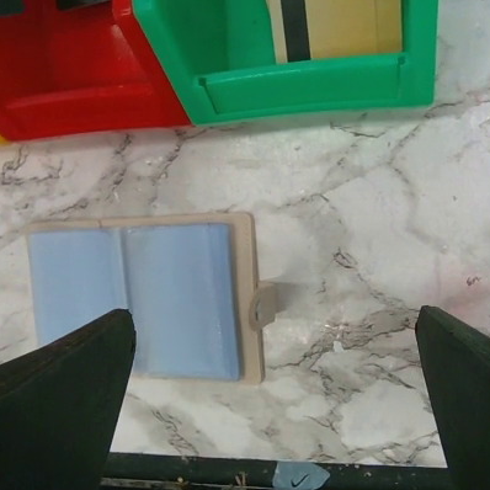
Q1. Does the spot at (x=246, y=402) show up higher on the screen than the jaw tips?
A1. no

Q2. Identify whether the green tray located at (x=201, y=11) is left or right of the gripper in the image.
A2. left

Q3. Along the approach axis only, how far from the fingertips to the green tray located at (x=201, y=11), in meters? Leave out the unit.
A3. 0.16

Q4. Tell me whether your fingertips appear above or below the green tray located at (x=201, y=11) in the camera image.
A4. below

